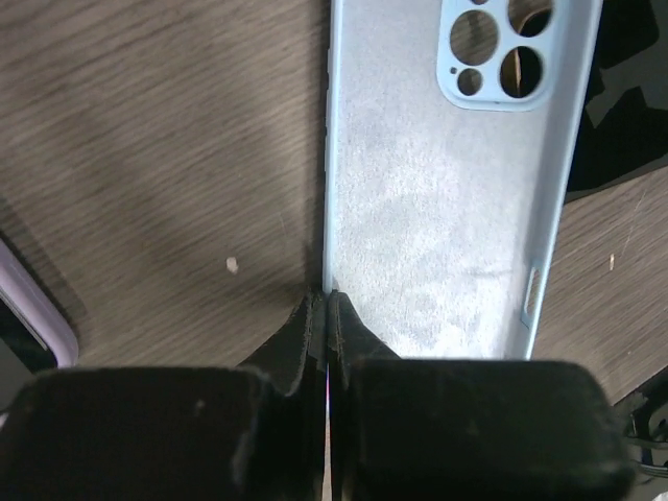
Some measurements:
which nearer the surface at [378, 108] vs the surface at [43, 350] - the surface at [43, 350]
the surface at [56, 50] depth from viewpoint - 10.7 centimetres
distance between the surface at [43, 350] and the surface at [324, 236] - 9.1 centimetres
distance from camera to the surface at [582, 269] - 19.8 centimetres
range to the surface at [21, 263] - 11.8 centimetres
